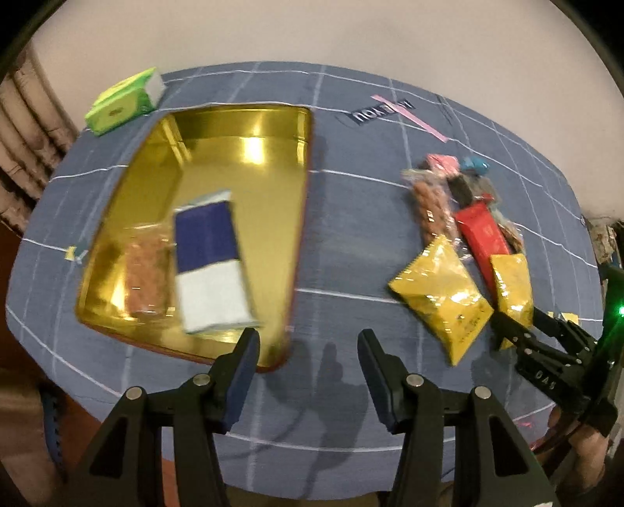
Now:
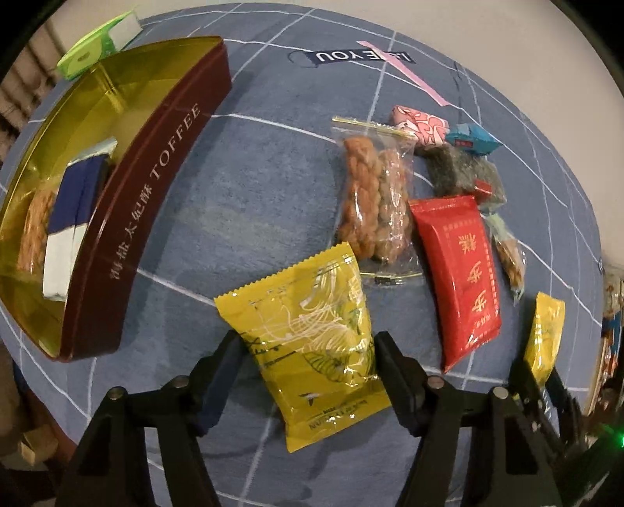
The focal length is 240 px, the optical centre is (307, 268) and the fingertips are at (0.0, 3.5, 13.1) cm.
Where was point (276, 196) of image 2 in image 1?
[385, 225]
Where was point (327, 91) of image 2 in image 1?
[378, 148]
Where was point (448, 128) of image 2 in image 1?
[458, 163]
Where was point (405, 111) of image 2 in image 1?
[434, 157]
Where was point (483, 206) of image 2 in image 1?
[488, 207]
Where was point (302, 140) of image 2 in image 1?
[382, 187]
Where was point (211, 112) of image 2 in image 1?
[311, 169]
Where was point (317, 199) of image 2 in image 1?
[405, 223]
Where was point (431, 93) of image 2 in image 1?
[435, 133]
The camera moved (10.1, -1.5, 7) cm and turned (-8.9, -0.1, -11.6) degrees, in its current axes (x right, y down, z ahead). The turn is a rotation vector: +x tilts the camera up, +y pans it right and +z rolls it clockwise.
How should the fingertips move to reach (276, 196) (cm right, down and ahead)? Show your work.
In image 1: (385, 225)
Lens distortion: small
With the camera's turn undone = (385, 225) rotated by (8.9, 0.1, 11.6) degrees = (399, 203)
Shift in x = 399 - 276 = 123 px
Pixels from centre = 399 - 307 = 92 px
Depth = (focal length * move right - pixels from centre * move ahead) / shift = (240 * 10.1 - 92 * 7) / 123 = (2424 - 644) / 123 = 1780 / 123 = 14.5 cm
Right of the camera ~ -2.0 cm
Down from the camera ~ -4.6 cm
Offset = (right, down, depth) - fingertips = (-2.0, -4.6, 14.5) - (0.0, 3.5, 13.1) = (-2.0, -8.1, 1.4) cm
Would the fingertips close on that exact spot? no
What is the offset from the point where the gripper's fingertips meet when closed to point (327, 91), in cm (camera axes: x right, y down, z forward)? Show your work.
In image 1: (378, 148)
Lens distortion: too large to triangulate
Depth by eye ~ 15.9 cm
Right of the camera ~ 1.7 cm
Down from the camera ~ -14.7 cm
Offset = (right, down, depth) - fingertips = (1.7, -14.7, 15.9) - (0.0, 3.5, 13.1) = (1.7, -18.2, 2.8) cm
Would the fingertips close on that exact spot? no
